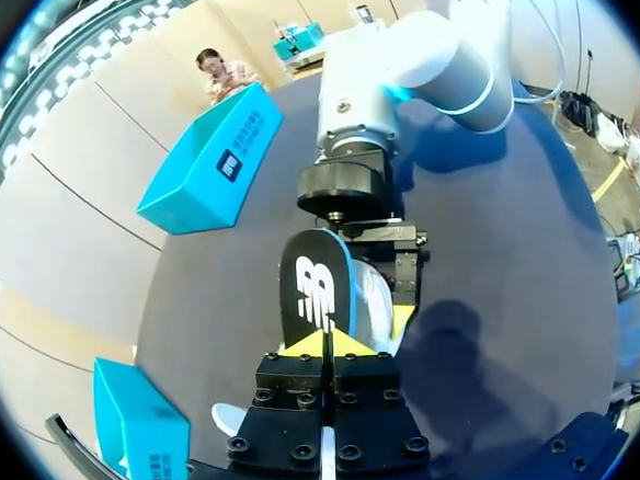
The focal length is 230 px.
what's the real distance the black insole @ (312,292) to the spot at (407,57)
approx. 0.225 metres

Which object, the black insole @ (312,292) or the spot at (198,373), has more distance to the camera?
the spot at (198,373)

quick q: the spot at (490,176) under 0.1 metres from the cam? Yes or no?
no

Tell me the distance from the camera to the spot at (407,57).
approx. 0.155 metres

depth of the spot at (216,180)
approx. 0.404 metres

